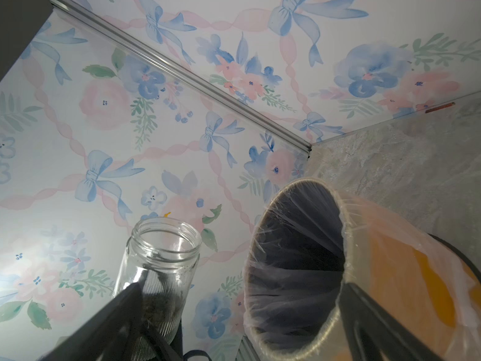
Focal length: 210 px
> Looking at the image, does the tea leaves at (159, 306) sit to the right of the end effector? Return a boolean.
false
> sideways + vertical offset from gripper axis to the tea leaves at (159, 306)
Left 8.5 cm, down 10.6 cm.
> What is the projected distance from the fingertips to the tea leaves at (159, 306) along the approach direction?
Roughly 6.3 cm.
